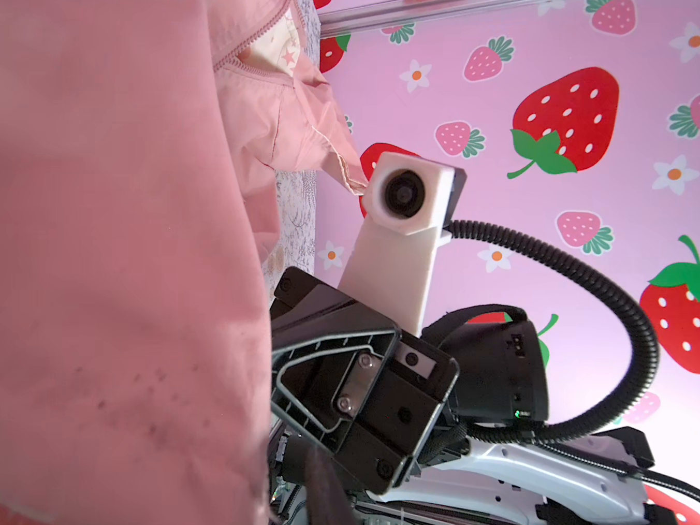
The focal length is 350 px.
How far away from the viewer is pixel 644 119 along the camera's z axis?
73.9 cm

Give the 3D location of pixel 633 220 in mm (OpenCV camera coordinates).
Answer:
(493, -69, 744)

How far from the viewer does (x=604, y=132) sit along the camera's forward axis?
748 millimetres

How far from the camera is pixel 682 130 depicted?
2.404ft

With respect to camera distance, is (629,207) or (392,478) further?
(629,207)

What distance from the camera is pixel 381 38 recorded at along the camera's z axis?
793 mm

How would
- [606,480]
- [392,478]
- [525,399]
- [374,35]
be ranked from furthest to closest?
1. [374,35]
2. [606,480]
3. [525,399]
4. [392,478]

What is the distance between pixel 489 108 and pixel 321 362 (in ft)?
2.487

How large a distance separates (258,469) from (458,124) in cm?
80.4

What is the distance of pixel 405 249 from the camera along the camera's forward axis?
0.151 m

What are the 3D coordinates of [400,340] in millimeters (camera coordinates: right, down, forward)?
(19, 31, 151)

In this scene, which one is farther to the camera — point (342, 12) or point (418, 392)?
point (342, 12)

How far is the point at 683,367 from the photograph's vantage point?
74.0cm

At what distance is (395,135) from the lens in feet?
2.604

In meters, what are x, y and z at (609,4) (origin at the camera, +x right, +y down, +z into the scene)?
(0.450, -0.434, 0.744)

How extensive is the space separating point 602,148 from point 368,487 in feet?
2.626

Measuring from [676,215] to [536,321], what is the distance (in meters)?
0.274

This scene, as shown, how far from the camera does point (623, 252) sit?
0.747m

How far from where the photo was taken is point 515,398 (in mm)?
211

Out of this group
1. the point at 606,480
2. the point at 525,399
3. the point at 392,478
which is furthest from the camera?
the point at 606,480

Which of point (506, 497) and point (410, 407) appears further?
point (506, 497)

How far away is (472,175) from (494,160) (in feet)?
0.153

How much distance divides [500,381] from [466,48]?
2.438 ft
